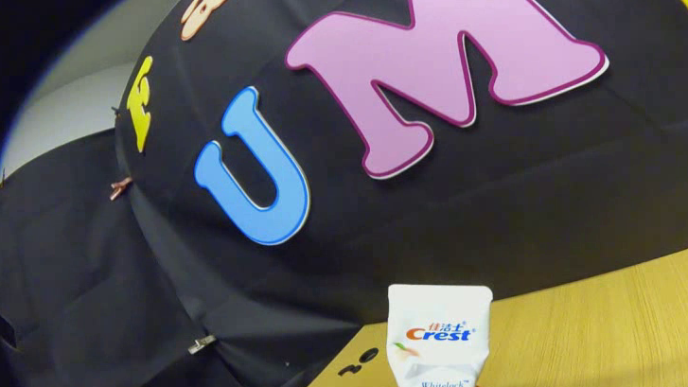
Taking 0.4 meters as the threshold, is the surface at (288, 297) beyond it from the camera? Yep.
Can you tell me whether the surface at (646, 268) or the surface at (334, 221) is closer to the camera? The surface at (646, 268).
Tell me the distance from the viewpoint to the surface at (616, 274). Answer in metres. Approx. 0.305 meters.
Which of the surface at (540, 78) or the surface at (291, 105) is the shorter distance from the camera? The surface at (540, 78).
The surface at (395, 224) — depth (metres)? Approx. 0.487 meters.
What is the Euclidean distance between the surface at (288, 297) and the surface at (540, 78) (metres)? Approx. 0.772 meters.
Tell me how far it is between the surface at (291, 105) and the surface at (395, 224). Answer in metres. Approx. 0.284 meters.
